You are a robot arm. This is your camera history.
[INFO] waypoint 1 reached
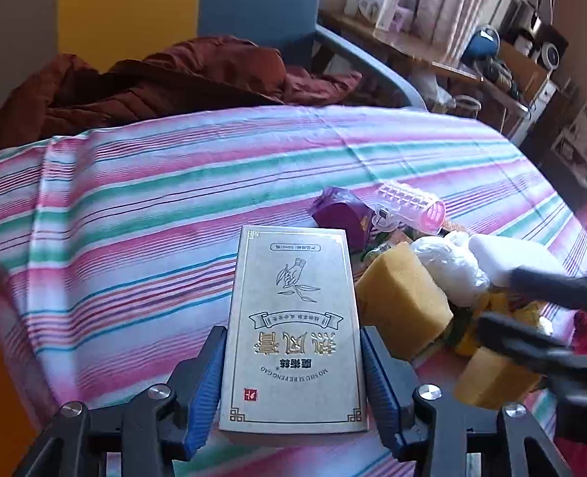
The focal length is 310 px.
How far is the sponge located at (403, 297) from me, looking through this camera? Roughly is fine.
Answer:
roughly 179mm
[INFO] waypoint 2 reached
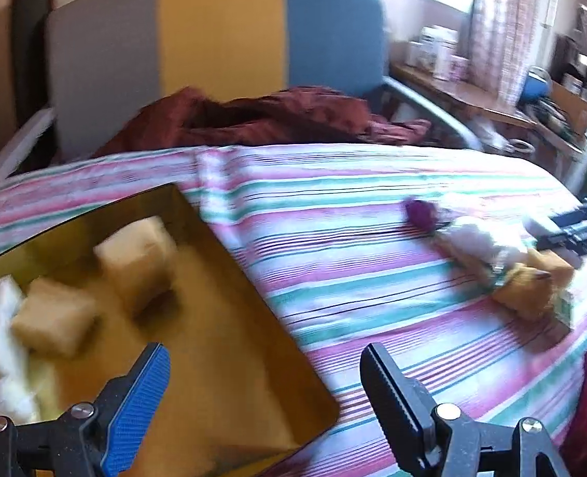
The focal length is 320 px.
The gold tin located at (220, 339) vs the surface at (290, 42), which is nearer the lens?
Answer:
the gold tin located at (220, 339)
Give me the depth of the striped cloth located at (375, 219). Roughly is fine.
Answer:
roughly 395mm
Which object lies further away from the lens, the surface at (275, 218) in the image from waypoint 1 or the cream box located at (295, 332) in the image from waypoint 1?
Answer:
the surface at (275, 218) in the image from waypoint 1
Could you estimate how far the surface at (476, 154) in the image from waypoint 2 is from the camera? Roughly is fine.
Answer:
roughly 629mm
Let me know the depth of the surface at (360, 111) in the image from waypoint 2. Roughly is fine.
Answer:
roughly 653mm
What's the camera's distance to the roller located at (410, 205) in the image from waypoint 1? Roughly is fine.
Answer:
roughly 265mm
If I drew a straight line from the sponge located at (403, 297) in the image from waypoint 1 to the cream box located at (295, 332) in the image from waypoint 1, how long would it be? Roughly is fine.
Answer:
roughly 93mm
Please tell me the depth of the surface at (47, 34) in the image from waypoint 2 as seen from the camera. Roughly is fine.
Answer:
roughly 615mm
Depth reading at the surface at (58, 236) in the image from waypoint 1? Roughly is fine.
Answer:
roughly 211mm
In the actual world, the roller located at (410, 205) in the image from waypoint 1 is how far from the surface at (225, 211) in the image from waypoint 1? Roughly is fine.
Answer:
roughly 164mm
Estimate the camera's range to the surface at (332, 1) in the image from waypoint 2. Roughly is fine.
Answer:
roughly 838mm
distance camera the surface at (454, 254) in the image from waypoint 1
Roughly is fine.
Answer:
roughly 214mm
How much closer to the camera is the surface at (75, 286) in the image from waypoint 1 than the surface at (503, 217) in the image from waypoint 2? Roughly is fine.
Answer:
268mm
